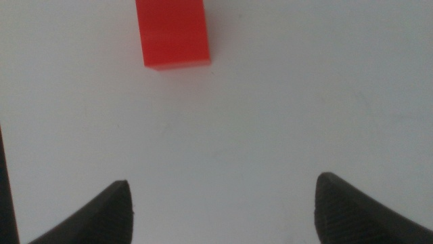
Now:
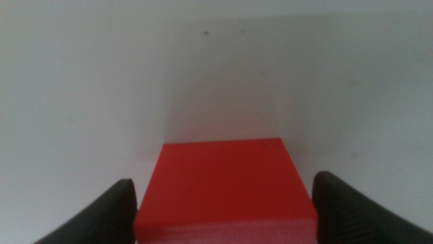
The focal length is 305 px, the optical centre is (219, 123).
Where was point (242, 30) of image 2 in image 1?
out of view
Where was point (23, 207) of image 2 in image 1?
[80, 59]
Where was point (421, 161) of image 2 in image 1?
[278, 27]
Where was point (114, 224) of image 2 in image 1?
on the gripper
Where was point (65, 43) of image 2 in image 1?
out of view
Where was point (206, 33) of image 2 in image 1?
out of view
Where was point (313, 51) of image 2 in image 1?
out of view
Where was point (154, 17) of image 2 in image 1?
out of view
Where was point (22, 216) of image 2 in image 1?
[79, 65]
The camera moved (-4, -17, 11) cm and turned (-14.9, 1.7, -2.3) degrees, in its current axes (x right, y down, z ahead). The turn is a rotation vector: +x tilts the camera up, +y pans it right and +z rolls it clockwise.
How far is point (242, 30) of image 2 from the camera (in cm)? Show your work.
In image 1: out of view, so can't triangulate
Depth ≈ 11.7 cm
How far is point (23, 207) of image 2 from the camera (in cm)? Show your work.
In image 1: (80, 59)
Lens distortion: small
With the camera's turn undone = (80, 59) rotated by (14.9, -1.7, 2.3) degrees = (59, -39)
Shift in y = -39 − 207 = -246 px
Pixels from centre = -39 − 123 = -162 px
Depth = (focal length × move down − pixels from centre × move ahead) ÷ shift = (305 × (-17) − (-162) × 11) ÷ (-246) = (-5185 − (-1782)) ÷ (-246) = -3403 ÷ (-246) = 13.8 cm
